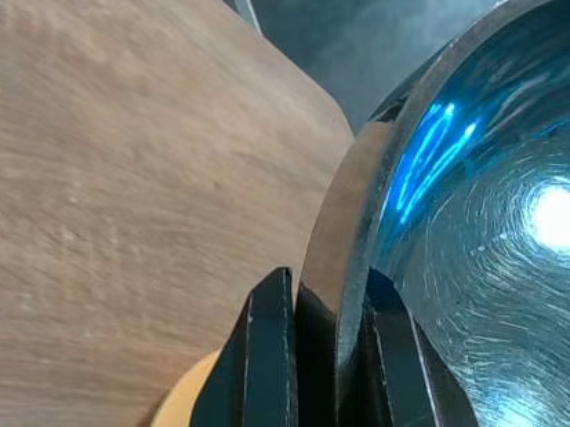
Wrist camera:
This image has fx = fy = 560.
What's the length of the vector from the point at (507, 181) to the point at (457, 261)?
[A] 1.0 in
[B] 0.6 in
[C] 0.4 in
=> A
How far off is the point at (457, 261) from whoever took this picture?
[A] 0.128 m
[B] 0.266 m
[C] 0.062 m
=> A
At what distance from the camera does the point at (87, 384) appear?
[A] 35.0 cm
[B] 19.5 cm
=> B
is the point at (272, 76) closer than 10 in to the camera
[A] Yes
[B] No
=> B
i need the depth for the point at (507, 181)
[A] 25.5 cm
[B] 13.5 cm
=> B
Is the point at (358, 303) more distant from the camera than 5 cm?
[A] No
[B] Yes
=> B
